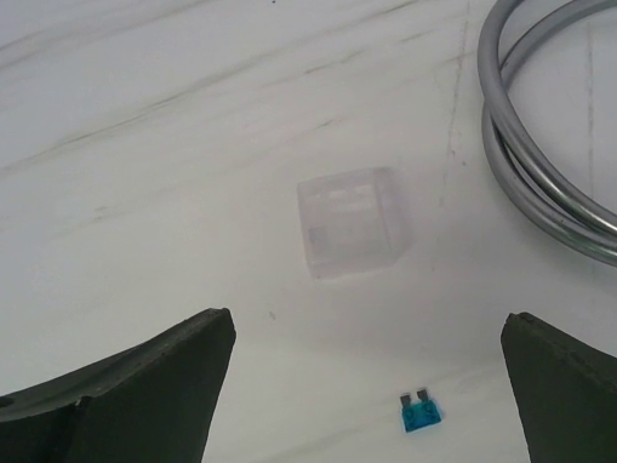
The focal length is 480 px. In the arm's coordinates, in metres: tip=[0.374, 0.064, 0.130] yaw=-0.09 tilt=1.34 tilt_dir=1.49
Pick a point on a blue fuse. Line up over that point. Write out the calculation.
Blue fuse: pixel (420, 415)
Spot straight below the gripper: (381, 395)
Gap right in the image ~ 0.020 m
Gap up in the image ~ -0.011 m
Image right, in the arm's axes = (cos(yaw), sin(yaw)) = (cos(-0.09), sin(-0.09)) = (0.996, -0.090)
Image up, in the arm's axes = (-sin(yaw), cos(yaw)) = (0.090, 0.996)
Move = gap right * image right + gap up * image up = 0.020 * (0.996, -0.090) + (-0.011) * (0.090, 0.996) = (0.019, -0.013) m
New position = tip + move = (0.374, 0.064) + (0.019, -0.013) = (0.393, 0.051) m
Length of the move = sqrt(0.019**2 + (-0.013)**2) = 0.023 m
Lined up to begin with (within 0.02 m)? 0.023 >= 0.02, so no
